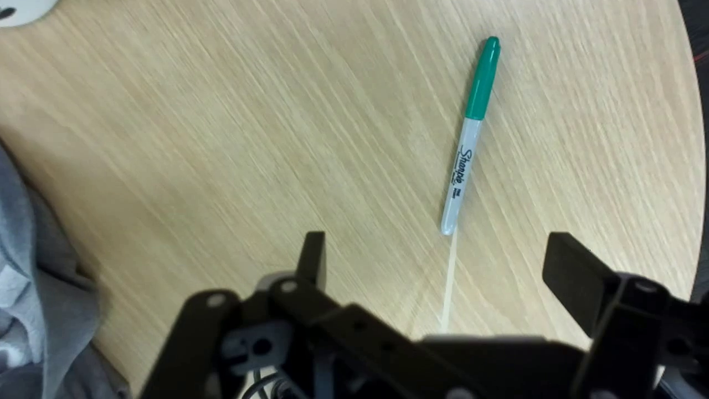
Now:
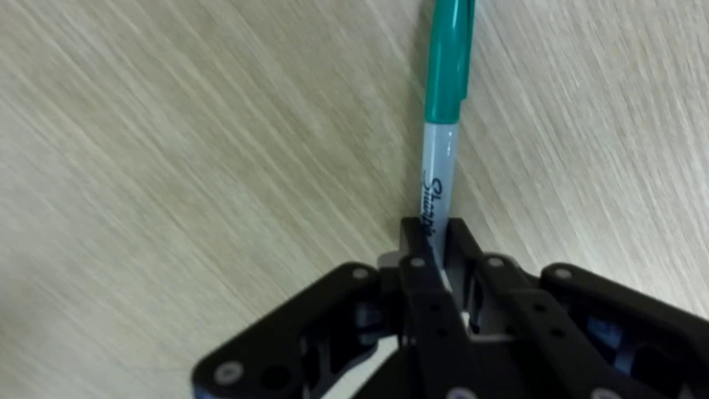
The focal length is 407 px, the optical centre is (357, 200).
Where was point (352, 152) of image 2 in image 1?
[399, 141]
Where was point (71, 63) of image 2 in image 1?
[256, 83]
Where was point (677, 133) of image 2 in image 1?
[598, 144]
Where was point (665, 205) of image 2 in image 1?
[591, 190]
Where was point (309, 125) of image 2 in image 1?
[376, 124]
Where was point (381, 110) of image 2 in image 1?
[418, 118]
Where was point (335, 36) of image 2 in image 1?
[396, 76]
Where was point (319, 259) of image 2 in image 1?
[373, 204]
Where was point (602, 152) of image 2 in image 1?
[550, 152]
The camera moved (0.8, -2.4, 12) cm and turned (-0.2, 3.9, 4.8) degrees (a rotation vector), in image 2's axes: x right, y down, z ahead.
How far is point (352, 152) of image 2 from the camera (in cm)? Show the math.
In image 1: (399, 141)
Lens distortion: small
With the camera's turn undone = (399, 141) rotated by (0.2, -3.9, -4.8) degrees = (366, 138)
Disparity in x = 366 - 352 = 14 px
Pixels from centre = 366 - 357 = 9 px
Depth = (focal length × move right - pixels from centre × move ahead) / disparity = (407 × 0.8 - 9 × 12) / 14 = (325.6 - 108) / 14 = 217.6 / 14 = 15.5 cm
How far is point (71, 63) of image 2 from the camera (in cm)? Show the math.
In image 1: (256, 83)
Lens distortion: small
With the camera's turn undone = (256, 83) rotated by (0.2, -3.9, -4.8) degrees = (216, 89)
Disparity in x = 216 - 71 = 145 px
Pixels from centre = 216 - 357 = -141 px
Depth = (focal length × move right - pixels from centre × move ahead) / disparity = (407 × 0.8 - (-141) × 12) / 145 = (325.6 - (-1692)) / 145 = 2017.6 / 145 = 13.9 cm
